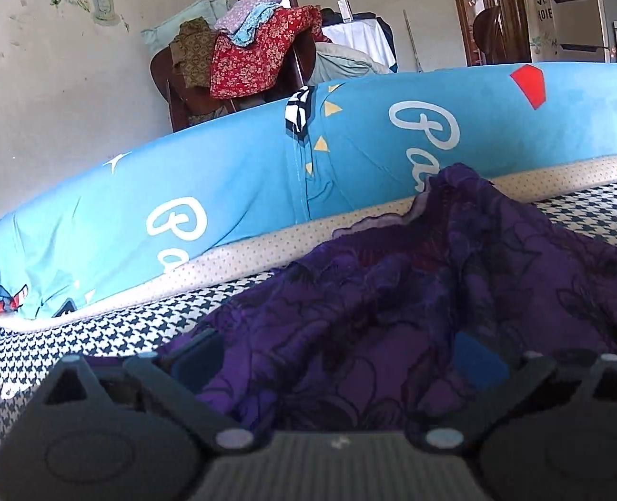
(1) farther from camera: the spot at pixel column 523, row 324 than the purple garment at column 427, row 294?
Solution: no
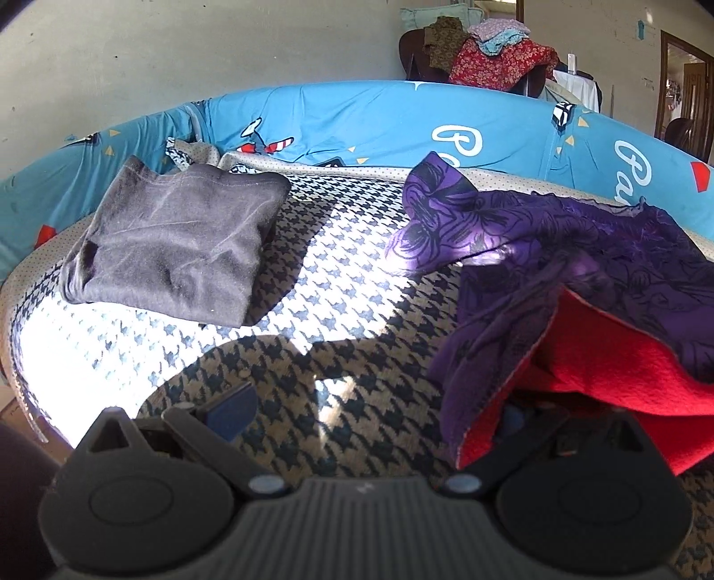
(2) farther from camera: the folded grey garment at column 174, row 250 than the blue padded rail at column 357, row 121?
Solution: no
